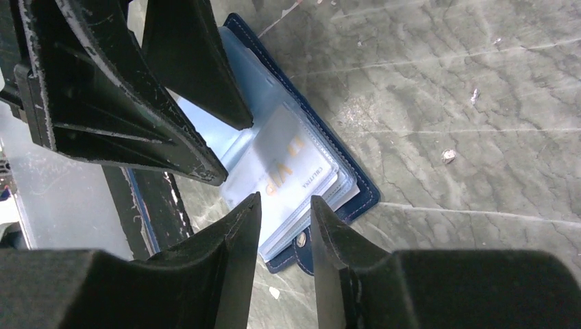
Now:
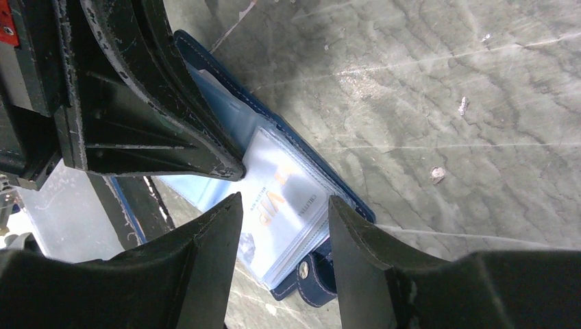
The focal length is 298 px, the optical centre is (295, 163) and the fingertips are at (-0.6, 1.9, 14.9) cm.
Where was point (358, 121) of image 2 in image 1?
[381, 108]
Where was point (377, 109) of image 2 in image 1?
[400, 98]
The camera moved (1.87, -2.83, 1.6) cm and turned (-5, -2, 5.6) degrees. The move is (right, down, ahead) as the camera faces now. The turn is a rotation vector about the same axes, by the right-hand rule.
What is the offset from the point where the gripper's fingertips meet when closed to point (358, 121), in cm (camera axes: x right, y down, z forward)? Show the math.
In image 1: (381, 108)
Lens distortion: small
Corrected for the turn = (381, 108) rotated by (5, 2, -5.6) degrees = (387, 71)
Disparity in y = 71 - 121 = -50 px
Pixels from centre = 71 - 163 = -92 px
Depth = (focal length · move down - pixels from centre · move ahead) / disparity = (298 · (-2.83) - (-92) · 1.6) / (-50) = (-843.34 - (-147.2)) / (-50) = -696.14 / (-50) = 13.9 cm
Right of the camera = (x - centre x) · depth / focal length = (358 - 295) · 13.9 / 298 = 2.9 cm
Down from the camera = (y - centre y) · depth / focal length = (121 - 163) · 13.9 / 298 = -2.0 cm
Offset = (right, down, depth) - fingertips = (2.9, -2.0, 13.9) - (-0.6, 1.9, 14.9) = (3.5, -3.9, -1.0) cm
Between the fingers? no
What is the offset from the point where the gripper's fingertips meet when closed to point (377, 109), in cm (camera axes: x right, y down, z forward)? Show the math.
In image 1: (400, 98)
Lens distortion: small
Corrected for the turn = (400, 98) rotated by (5, 2, -5.6) degrees = (406, 58)
Disparity in y = 58 - 109 = -51 px
Pixels from centre = 58 - 163 = -105 px
Depth = (focal length · move down - pixels from centre · move ahead) / disparity = (298 · (-2.83) - (-105) · 1.6) / (-51) = (-843.34 - (-168)) / (-51) = -675.34 / (-51) = 13.2 cm
Right of the camera = (x - centre x) · depth / focal length = (377 - 295) · 13.2 / 298 = 3.6 cm
Down from the camera = (y - centre y) · depth / focal length = (109 - 163) · 13.2 / 298 = -2.4 cm
Offset = (right, down, depth) - fingertips = (3.6, -2.4, 13.2) - (-0.6, 1.9, 14.9) = (4.2, -4.3, -1.7) cm
Between the fingers? no
